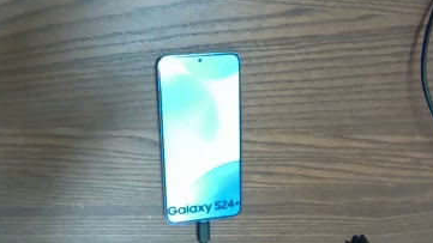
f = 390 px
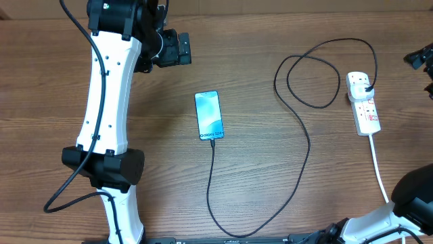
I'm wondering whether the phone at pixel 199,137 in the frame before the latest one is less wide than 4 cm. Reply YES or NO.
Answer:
NO.
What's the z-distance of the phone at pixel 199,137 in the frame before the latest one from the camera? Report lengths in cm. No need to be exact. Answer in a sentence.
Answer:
The camera is 36 cm from the phone at pixel 199,137 in the frame before the latest one.
